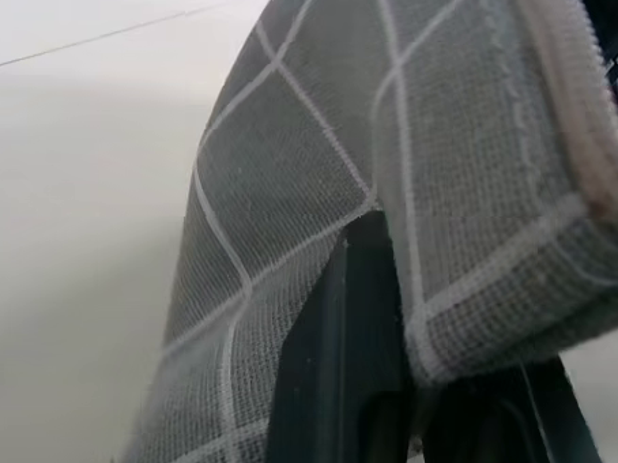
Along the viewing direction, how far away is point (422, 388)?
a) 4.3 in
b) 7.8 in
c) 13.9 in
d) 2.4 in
d
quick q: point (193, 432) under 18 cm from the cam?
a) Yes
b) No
a
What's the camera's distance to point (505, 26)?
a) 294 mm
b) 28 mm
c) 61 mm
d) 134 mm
c
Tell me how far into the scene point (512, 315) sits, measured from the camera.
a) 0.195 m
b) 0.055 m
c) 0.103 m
b
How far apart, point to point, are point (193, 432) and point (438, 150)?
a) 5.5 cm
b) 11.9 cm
a
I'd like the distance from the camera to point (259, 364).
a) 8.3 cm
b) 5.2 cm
a
